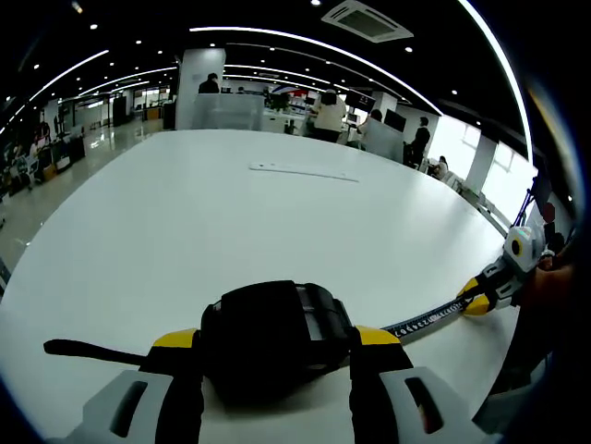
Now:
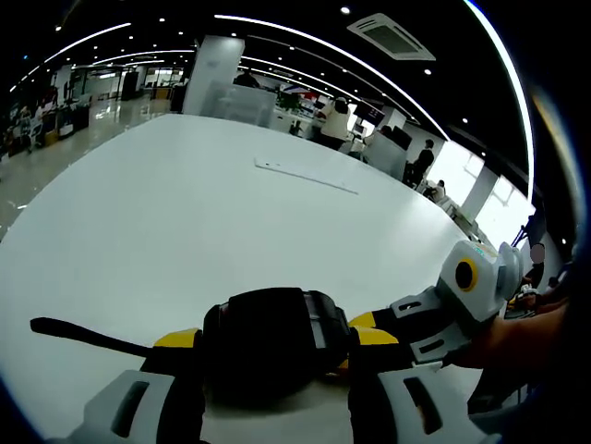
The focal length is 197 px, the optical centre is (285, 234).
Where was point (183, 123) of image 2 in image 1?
[175, 139]
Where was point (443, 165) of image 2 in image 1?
[441, 140]
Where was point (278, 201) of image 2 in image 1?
[277, 200]
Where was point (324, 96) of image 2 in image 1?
[313, 91]
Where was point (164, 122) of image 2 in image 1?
[157, 140]
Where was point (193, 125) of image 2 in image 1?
[186, 139]
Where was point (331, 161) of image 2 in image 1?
[329, 154]
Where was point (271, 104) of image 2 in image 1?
[261, 108]
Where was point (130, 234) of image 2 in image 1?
[132, 254]
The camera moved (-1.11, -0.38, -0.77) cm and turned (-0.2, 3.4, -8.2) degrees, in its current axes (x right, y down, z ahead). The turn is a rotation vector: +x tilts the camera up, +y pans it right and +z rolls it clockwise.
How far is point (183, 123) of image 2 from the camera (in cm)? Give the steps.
In image 1: (175, 139)
Lens distortion: too large to triangulate
Depth by eye ~ 55.0 cm
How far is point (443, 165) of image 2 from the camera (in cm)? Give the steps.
In image 1: (441, 140)
Lens distortion: too large to triangulate
Depth by eye ~ 404.9 cm
